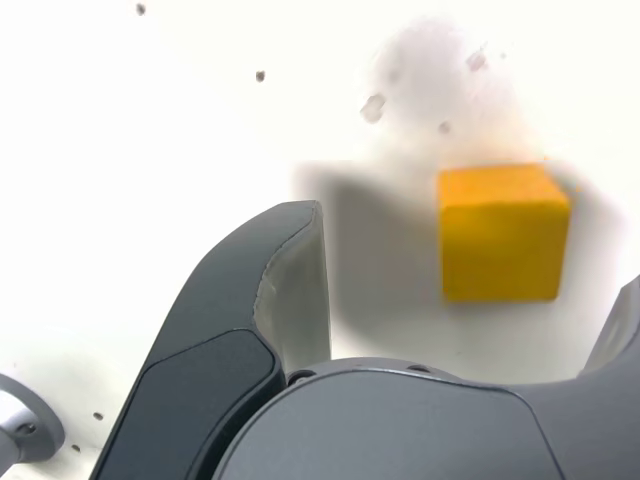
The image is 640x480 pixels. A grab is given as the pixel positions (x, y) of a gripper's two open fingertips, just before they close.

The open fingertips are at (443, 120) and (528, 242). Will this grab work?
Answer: No

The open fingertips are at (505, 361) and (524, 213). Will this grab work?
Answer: No

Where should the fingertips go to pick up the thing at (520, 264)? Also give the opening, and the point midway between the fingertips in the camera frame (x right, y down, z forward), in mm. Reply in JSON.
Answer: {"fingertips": [[410, 223], [576, 215]], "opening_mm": 63, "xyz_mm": [70, -9, 159]}

